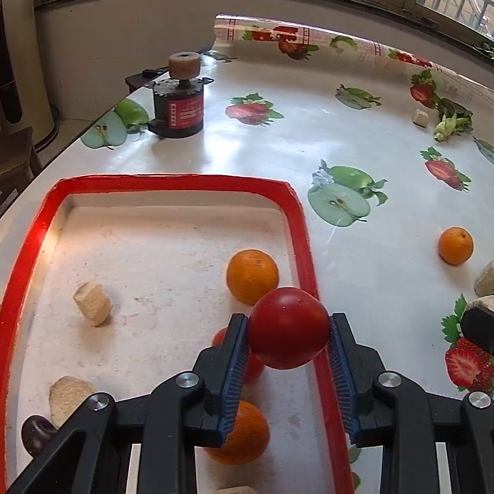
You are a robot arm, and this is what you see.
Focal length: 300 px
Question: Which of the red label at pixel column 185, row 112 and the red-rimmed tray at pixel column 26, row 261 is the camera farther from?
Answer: The red label is farther.

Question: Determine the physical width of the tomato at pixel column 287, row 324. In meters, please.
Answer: I'd put it at 0.032 m.

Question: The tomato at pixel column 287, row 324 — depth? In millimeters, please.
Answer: It's 108 mm away.

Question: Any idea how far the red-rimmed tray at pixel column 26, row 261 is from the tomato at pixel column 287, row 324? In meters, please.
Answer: Just about 0.190 m.

